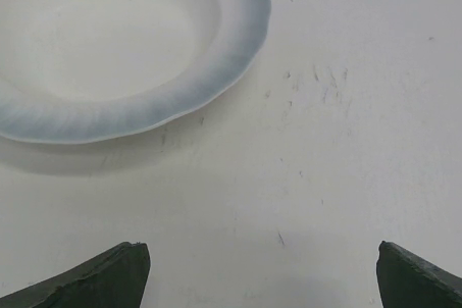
### Is the white plate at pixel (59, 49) still farther away than 0.4 m along the line the tool tip is pointing? Write 1 for yes and 0 for no.
0

### lateral delta fingertips to the white plate
Answer in meters.
Left 0.134 m

